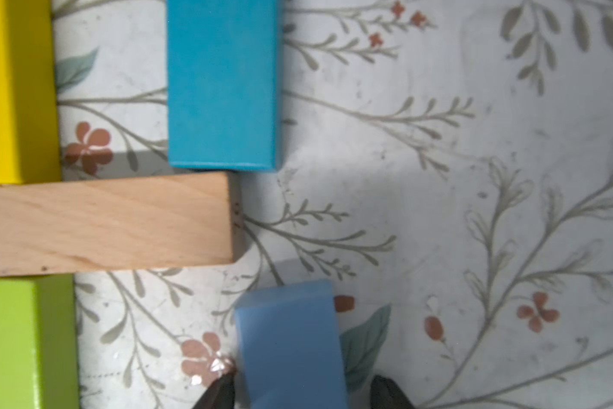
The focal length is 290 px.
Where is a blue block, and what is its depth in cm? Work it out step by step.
Position in the image: (222, 10)
Endpoints: (168, 73), (276, 73)
Span in the image = 276 - 168 = 108 px
Physical span ≈ 2.9 cm
Depth = focal length × physical span / span in the image = 290 × 2.9 / 108 = 7.8 cm
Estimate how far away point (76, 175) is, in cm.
9.5
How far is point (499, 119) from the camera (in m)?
0.088
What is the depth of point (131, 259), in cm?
8.3
